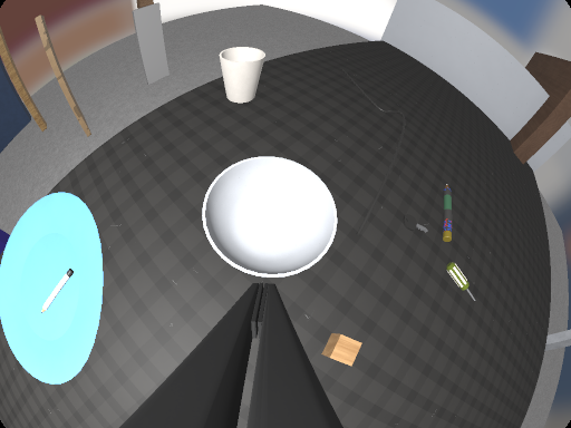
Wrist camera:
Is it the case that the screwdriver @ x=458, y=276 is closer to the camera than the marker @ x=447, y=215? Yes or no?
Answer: yes
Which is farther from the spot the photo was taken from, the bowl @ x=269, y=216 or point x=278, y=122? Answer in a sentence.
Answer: Between the bowl @ x=269, y=216 and point x=278, y=122, the greater distance from the camera belongs to point x=278, y=122.
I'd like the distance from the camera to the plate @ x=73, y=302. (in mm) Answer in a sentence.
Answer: The plate @ x=73, y=302 is at a depth of 156 mm.
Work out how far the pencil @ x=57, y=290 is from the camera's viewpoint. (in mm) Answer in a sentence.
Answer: In this image, the depth of the pencil @ x=57, y=290 is roughly 151 mm.
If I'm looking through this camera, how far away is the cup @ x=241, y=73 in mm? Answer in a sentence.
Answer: As far as I can tell, the cup @ x=241, y=73 is 284 mm from the camera.
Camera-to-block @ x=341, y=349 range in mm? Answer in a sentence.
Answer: The block @ x=341, y=349 has a depth from the camera of 173 mm.
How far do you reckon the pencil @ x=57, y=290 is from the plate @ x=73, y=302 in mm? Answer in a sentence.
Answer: Between the pencil @ x=57, y=290 and the plate @ x=73, y=302, the distance is 30 mm.
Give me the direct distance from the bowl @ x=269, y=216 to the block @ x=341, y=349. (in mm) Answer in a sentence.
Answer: Measured point to point, the bowl @ x=269, y=216 and the block @ x=341, y=349 are 161 mm apart.
